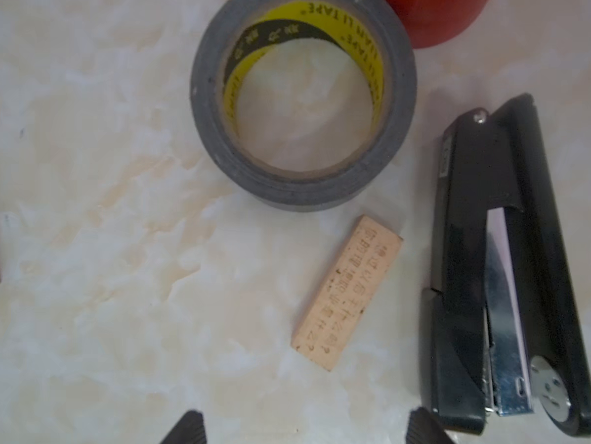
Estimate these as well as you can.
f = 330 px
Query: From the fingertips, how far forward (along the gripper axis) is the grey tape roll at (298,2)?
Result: Still 0.128 m.
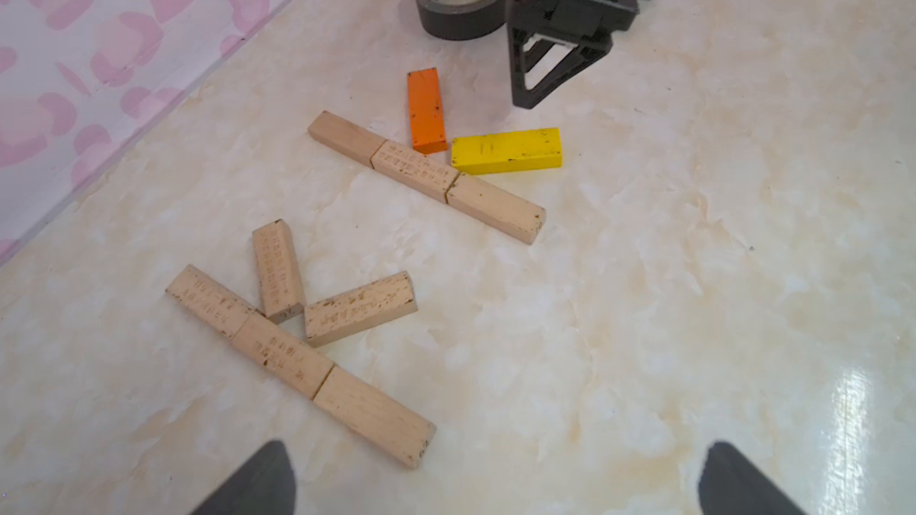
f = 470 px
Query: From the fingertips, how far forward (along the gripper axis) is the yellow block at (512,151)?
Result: Still 0.295 m.
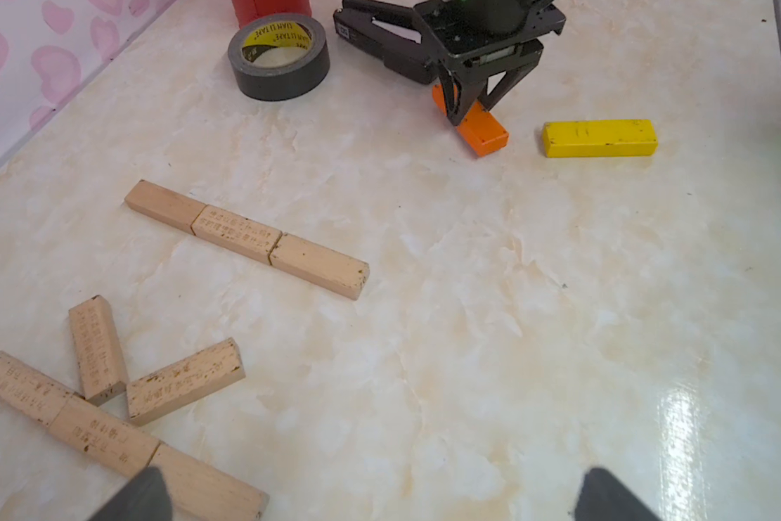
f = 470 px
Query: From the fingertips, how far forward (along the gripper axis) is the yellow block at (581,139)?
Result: Still 0.331 m.
